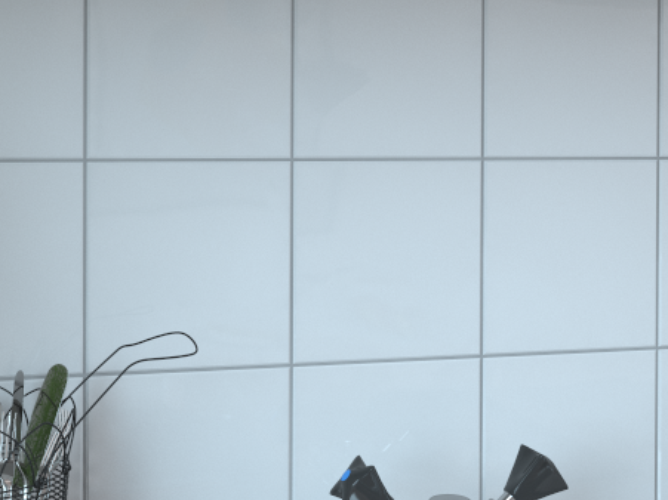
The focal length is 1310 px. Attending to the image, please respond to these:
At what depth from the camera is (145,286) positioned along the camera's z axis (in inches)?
45.4

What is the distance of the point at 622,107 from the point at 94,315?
1.79 ft

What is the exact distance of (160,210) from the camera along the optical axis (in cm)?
115

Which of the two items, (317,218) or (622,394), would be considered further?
(622,394)

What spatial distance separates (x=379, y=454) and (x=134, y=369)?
0.25m

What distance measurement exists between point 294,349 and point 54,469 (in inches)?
10.1

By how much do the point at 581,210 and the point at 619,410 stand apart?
0.66 feet

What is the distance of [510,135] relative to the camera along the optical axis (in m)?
1.25

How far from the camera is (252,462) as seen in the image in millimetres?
1198

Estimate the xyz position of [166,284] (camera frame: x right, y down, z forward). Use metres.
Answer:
(-0.15, 0.03, 1.16)

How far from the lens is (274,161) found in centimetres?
118

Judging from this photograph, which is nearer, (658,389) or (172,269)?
(172,269)

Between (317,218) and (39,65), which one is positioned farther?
(317,218)

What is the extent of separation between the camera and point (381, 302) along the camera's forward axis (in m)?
1.22

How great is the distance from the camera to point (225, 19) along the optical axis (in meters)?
1.15

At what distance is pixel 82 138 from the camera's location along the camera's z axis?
1125 mm

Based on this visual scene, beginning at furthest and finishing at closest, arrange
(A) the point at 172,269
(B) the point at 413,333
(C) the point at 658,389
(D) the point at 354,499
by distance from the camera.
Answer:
(C) the point at 658,389 > (B) the point at 413,333 > (A) the point at 172,269 > (D) the point at 354,499

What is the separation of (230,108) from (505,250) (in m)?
0.30

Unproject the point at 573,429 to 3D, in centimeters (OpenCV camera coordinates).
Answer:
(23, 17, 129)

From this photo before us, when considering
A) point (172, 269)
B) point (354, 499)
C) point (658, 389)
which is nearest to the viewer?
point (354, 499)

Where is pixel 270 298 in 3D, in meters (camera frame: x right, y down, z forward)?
(-0.06, 0.04, 1.19)

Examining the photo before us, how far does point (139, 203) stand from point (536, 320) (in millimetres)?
399

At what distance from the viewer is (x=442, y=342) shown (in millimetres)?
1244
